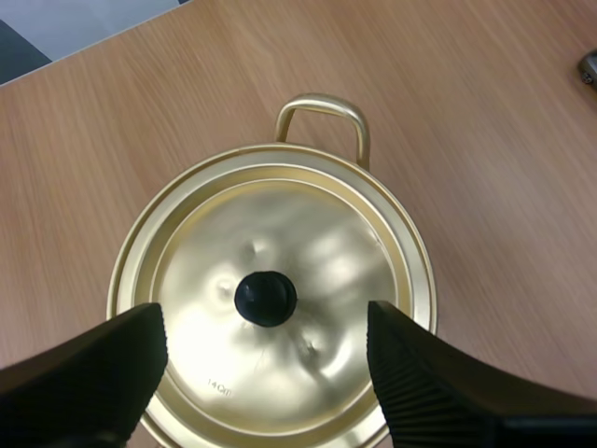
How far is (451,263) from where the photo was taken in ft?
0.838

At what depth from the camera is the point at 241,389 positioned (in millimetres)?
187

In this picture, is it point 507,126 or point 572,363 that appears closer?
point 572,363

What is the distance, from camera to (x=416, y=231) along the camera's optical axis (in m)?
0.192

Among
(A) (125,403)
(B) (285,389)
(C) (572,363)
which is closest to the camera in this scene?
(A) (125,403)

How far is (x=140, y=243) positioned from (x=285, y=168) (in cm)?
9.3

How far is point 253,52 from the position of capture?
314mm

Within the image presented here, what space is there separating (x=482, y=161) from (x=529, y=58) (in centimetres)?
9.7

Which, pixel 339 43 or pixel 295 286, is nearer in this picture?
pixel 295 286

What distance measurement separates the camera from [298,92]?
0.300m

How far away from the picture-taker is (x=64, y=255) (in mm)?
289

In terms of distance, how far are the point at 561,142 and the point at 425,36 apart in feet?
0.441

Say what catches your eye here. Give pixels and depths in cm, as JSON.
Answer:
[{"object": "lid knob", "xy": [266, 299], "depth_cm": 16.4}]

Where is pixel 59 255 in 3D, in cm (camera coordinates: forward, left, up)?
(29.0, 19.8, -2.6)

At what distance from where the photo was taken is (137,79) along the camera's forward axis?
1.051 ft

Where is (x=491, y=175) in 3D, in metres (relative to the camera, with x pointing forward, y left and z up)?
(0.267, -0.137, 0.035)

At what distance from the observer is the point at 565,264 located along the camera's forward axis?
0.811 ft

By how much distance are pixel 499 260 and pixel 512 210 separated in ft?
0.126
